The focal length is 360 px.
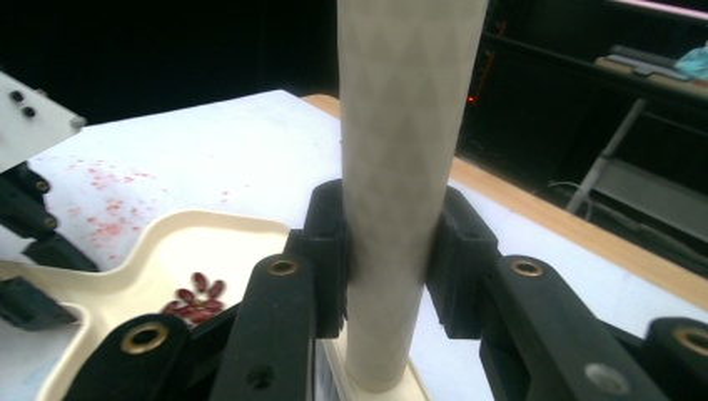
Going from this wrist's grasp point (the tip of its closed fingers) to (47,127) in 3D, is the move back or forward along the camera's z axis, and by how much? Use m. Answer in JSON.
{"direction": "forward", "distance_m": 0.049}

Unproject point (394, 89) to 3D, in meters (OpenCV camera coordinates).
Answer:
(0.007, -0.019, 0.062)

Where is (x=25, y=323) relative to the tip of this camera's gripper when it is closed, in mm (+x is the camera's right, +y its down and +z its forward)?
(-182, 58, 78)

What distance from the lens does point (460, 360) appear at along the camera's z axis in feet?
0.790

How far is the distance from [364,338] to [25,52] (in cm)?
111.8

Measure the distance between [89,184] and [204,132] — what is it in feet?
0.462

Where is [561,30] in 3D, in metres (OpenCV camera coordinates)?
(0.900, -0.731, 1.555)

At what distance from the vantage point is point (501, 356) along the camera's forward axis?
0.070 metres

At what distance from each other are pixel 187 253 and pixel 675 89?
1068 millimetres

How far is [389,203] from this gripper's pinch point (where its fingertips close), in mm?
37

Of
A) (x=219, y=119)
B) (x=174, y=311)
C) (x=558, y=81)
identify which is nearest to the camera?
(x=174, y=311)

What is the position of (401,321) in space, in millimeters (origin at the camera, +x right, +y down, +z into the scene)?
(13, 33, 100)

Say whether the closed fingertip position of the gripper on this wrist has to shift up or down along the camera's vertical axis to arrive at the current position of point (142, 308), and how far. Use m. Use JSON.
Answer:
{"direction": "down", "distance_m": 0.064}

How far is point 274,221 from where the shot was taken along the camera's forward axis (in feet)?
0.978

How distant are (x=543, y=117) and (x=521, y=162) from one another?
23.8 cm

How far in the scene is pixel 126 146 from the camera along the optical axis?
0.379 meters

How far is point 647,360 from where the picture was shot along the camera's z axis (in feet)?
0.192

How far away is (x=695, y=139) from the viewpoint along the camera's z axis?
3.997 feet

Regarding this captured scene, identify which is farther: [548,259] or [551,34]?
[551,34]

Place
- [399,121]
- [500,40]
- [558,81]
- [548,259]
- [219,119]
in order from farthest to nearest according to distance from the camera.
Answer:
[558,81] → [500,40] → [219,119] → [548,259] → [399,121]

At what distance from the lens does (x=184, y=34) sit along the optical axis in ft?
3.575

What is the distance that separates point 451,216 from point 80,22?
1.144 meters

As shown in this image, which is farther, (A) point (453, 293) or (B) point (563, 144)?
(B) point (563, 144)

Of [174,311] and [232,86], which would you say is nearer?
[174,311]

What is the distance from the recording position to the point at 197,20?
110.0 cm

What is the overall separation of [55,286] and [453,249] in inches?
10.03

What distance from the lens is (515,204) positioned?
1.467ft
